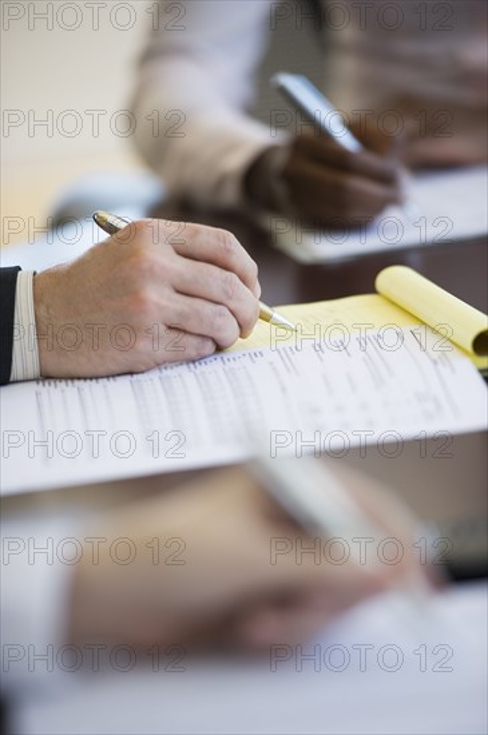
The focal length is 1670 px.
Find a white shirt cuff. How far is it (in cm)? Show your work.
Pixel: (24, 332)
Edge pixels: (24, 270), (24, 380)
Apparent size = 380 − 270 = 110 px
Physical size ≈ 6.1 cm
Distance from the camera = focal length × physical size ÷ apparent size = 1670 × 6.1 ÷ 110 = 92.6 cm
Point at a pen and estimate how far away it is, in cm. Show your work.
Pixel: (120, 223)
Edge pixels: (94, 215), (294, 330)
Apparent size = √((294 − 94)² + (330 − 215)²) = 231 px
Physical size ≈ 13.9 cm
Distance from the camera = focal length × physical size ÷ apparent size = 1670 × 13.9 ÷ 231 = 100.5 cm
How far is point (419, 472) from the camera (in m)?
0.860
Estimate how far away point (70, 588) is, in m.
0.806
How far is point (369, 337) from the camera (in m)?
0.943
